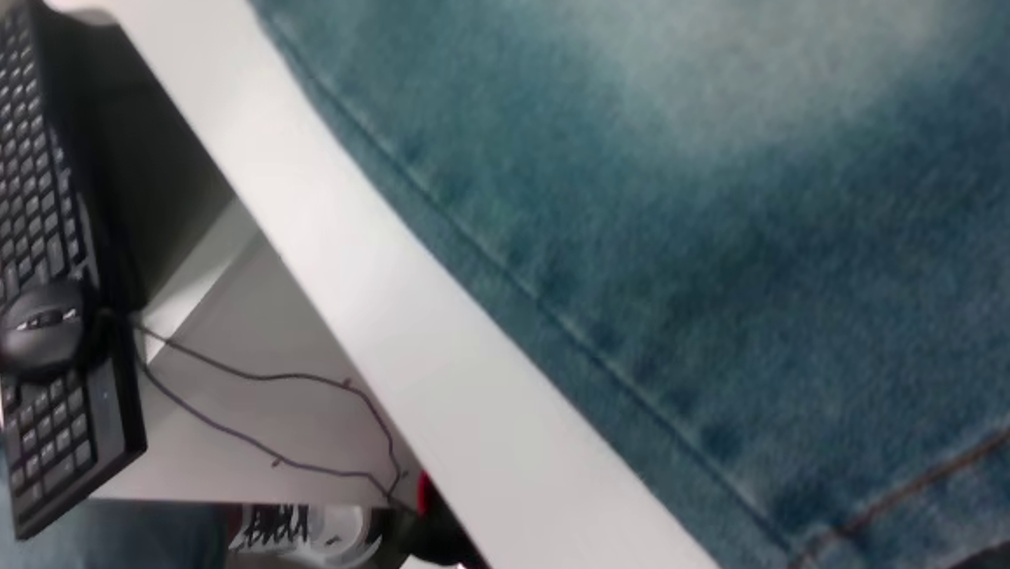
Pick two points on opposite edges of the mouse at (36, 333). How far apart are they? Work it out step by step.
Real span ~ 6.7 cm
Opposite edges: (30, 288), (43, 378)
Span in the image = sqrt((43 - 30)**2 + (378 - 288)**2) = 91 px
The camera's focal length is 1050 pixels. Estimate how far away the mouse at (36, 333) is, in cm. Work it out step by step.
Depth = focal length * real span / span in the image = 1050 * 6.7 / 91 = 77.3 cm
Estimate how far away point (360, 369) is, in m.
0.303
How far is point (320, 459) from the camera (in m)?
0.879
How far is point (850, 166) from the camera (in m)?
0.221
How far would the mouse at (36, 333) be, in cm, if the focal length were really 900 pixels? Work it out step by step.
Depth = focal length * real span / span in the image = 900 * 6.7 / 91 = 66.3 cm
